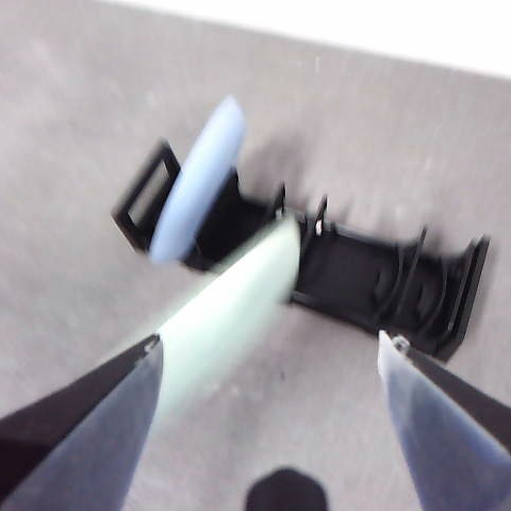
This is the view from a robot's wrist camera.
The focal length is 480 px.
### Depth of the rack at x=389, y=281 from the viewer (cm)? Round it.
55 cm

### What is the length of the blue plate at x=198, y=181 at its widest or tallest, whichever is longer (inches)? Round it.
7 in

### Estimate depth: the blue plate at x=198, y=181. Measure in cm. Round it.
45 cm

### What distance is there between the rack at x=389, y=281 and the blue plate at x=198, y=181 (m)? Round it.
0.25 m

